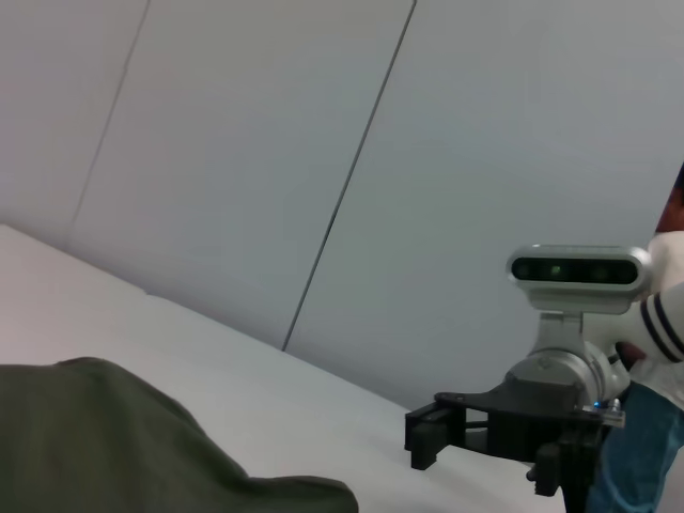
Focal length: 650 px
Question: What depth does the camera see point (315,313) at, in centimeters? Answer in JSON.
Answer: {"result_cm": 88.1}

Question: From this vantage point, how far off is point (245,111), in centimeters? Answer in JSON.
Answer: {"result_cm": 90.9}

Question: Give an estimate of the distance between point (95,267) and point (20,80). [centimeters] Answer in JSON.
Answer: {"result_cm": 31.8}

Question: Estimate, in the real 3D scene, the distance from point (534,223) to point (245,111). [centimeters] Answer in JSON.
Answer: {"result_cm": 41.8}

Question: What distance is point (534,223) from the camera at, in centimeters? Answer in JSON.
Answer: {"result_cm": 80.4}

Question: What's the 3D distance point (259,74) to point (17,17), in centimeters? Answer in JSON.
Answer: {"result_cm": 41.2}

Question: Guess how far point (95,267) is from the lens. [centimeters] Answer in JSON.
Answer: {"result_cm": 96.4}

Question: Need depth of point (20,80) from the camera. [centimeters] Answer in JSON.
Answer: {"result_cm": 100.9}

